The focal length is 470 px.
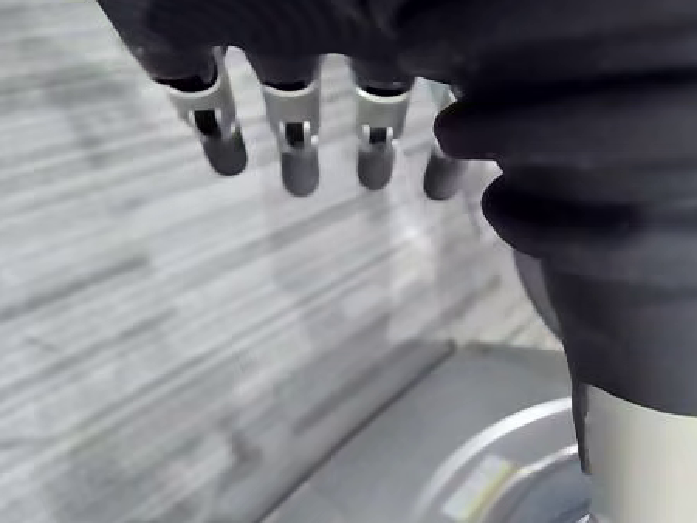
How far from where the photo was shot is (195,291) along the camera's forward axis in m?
0.58

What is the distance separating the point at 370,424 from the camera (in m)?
0.69

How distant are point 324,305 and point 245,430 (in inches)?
8.01

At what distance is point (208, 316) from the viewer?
589 millimetres

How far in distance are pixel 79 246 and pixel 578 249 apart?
1.828 feet

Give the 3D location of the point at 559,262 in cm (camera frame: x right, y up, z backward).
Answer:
(2.8, 0.0, -6.2)

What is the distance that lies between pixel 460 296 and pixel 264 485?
0.47 m

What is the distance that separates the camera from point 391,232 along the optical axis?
2.571 feet

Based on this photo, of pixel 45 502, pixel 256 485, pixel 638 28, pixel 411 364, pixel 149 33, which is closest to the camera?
pixel 638 28

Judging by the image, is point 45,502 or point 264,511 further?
point 264,511

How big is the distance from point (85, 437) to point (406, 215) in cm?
55.8

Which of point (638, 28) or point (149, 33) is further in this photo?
point (149, 33)

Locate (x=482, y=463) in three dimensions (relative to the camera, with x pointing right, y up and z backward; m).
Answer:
(0.153, -0.231, -0.534)

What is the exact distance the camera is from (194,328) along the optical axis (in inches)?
22.80

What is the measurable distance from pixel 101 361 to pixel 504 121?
557 mm

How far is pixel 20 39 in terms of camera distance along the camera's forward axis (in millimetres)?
493

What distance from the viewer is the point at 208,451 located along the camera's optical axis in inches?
22.86

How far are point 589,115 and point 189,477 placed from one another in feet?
2.05

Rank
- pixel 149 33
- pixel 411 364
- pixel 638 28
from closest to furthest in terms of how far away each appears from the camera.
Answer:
1. pixel 638 28
2. pixel 149 33
3. pixel 411 364

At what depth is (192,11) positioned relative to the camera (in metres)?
0.09

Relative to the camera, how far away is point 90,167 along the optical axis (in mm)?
522

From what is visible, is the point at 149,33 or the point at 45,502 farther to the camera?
the point at 45,502

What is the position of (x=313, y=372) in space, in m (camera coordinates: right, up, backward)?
(-0.050, -0.161, -0.677)
